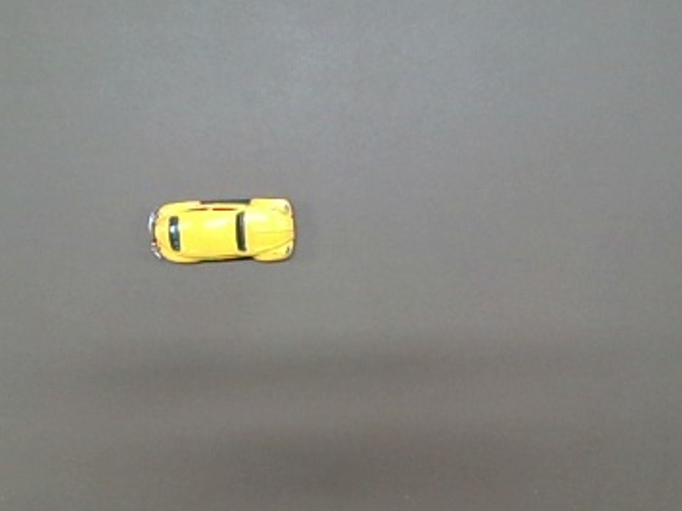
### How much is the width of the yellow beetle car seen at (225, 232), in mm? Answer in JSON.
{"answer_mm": 44}

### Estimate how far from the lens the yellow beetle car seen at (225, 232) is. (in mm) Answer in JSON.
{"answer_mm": 552}

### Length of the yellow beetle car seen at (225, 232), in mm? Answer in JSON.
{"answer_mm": 110}

